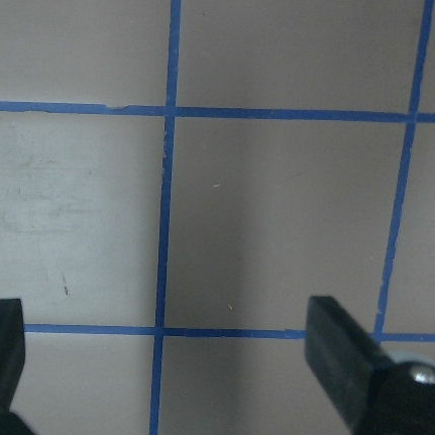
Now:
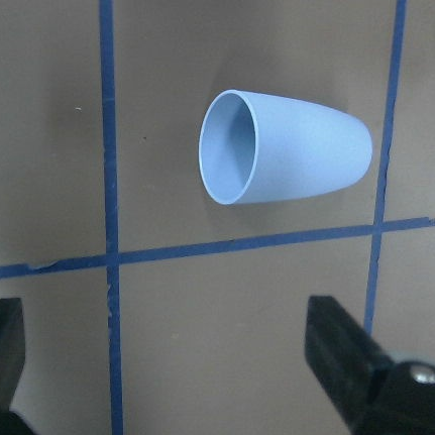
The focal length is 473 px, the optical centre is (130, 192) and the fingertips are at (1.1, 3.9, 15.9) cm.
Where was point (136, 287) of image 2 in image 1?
[188, 137]
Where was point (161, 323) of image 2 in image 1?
[206, 172]
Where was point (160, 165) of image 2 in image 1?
[215, 38]
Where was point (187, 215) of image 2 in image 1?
[235, 82]
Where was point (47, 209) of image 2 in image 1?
[124, 63]
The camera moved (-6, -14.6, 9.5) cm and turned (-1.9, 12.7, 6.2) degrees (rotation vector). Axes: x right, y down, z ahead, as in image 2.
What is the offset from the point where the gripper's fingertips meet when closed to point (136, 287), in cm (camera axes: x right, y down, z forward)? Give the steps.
In image 1: (188, 137)
Lens distortion: small
Without the rotation = (188, 137) rotated by (1.9, -12.7, -6.2) degrees = (76, 121)
Shift in y = 121 - 287 = -166 px
Pixels from centre = 121 - 192 = -71 px
Depth = (focal length × move down - pixels from centre × move ahead) / shift = (473 × (-14.6) - (-71) × 9.5) / (-166) = (-6905.8 - (-674.5)) / (-166) = -6231.3 / (-166) = 37.5 cm
Right of the camera = (x - centre x) × depth / focal length = (136 - 130) × 37.5 / 473 = 0.5 cm
Down from the camera = (y - centre y) × depth / focal length = (287 - 192) × 37.5 / 473 = 7.5 cm
From the fingertips = (right, down, depth) - fingertips = (0.5, 7.5, 37.5) - (1.1, 3.9, 15.9) = (-0.6, 3.6, 21.6) cm
Between the fingers? no
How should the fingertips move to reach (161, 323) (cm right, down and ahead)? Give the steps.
In image 1: (206, 172)
Lens distortion: small
Without the rotation = (206, 172) rotated by (1.9, -12.7, -6.2) degrees = (97, 154)
Shift in y = 154 - 323 = -169 px
Pixels from centre = 154 - 192 = -38 px
Depth = (focal length × move down - pixels from centre × move ahead) / shift = (473 × (-14.6) - (-38) × 9.5) / (-169) = (-6905.8 - (-361)) / (-169) = -6544.8 / (-169) = 38.7 cm
Right of the camera = (x - centre x) × depth / focal length = (161 - 130) × 38.7 / 473 = 2.5 cm
Down from the camera = (y - centre y) × depth / focal length = (323 - 192) × 38.7 / 473 = 10.7 cm
From the fingertips = (right, down, depth) - fingertips = (2.5, 10.7, 38.7) - (1.1, 3.9, 15.9) = (1.4, 6.8, 22.8) cm
Between the fingers? no
